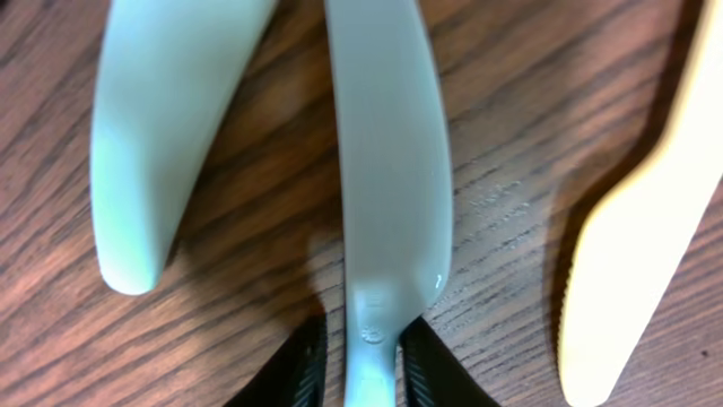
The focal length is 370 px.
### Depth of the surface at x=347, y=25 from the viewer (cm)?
I'd estimate 6.2 cm.

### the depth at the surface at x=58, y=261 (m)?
I'd say 0.086 m.

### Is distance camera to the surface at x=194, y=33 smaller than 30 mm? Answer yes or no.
No

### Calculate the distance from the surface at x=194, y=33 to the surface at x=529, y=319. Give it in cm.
About 9.9 cm, straight-line.

